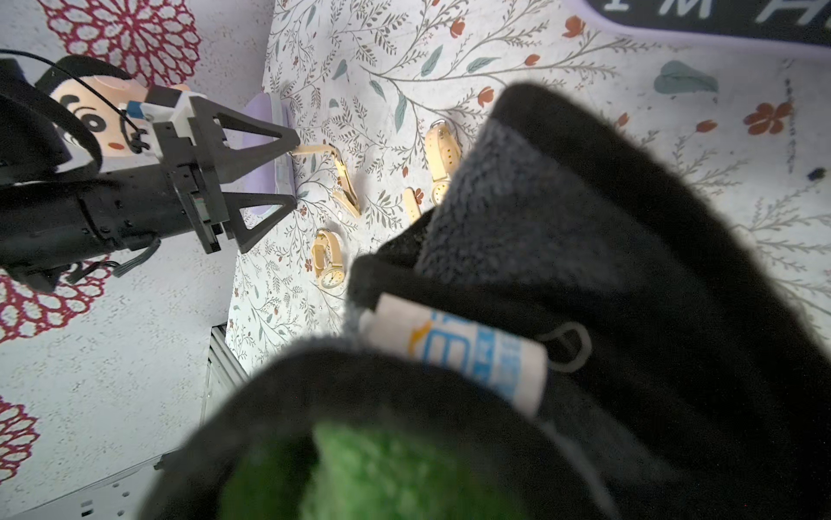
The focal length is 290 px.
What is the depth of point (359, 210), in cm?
35.7
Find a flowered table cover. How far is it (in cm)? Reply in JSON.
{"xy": [376, 67], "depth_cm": 33.9}
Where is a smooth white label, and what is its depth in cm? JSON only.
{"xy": [425, 334], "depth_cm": 6.1}
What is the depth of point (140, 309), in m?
0.542
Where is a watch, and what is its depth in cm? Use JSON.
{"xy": [327, 261], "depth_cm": 38.6}
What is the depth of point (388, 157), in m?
0.327
